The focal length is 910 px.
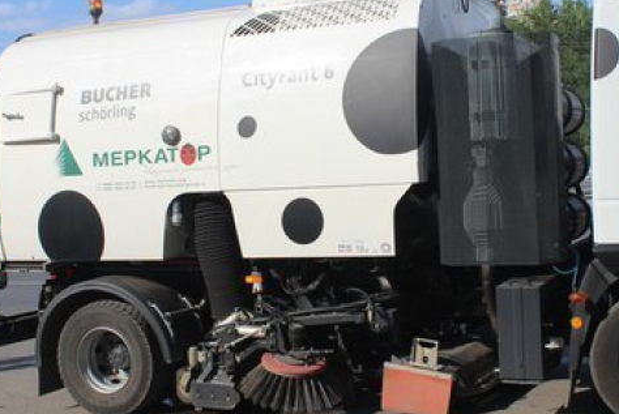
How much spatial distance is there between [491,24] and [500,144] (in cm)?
210

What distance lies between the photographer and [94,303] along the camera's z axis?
272 inches

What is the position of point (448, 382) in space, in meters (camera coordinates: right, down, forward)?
(0.92, 1.16, 6.05)

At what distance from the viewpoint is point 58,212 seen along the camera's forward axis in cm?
696

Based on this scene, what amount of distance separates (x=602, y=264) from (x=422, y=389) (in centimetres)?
148

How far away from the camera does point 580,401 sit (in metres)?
6.52

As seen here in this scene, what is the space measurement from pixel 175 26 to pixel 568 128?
2.96 metres

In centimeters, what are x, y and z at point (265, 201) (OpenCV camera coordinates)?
(-30, -4, 630)

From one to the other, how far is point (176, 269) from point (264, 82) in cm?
172

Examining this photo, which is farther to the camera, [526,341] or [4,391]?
[4,391]

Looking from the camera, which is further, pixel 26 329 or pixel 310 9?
pixel 26 329

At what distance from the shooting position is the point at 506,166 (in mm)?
5813

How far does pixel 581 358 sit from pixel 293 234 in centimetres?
207

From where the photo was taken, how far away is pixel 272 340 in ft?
21.1

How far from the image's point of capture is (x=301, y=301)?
6474 millimetres

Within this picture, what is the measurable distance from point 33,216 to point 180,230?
126 centimetres

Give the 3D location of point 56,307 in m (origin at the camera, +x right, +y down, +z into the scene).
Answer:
(-1.91, 0.76, 6.97)

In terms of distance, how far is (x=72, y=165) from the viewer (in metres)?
6.87

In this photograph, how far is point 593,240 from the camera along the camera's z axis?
18.9 ft

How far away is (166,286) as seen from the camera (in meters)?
6.99

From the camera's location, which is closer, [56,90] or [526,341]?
[526,341]
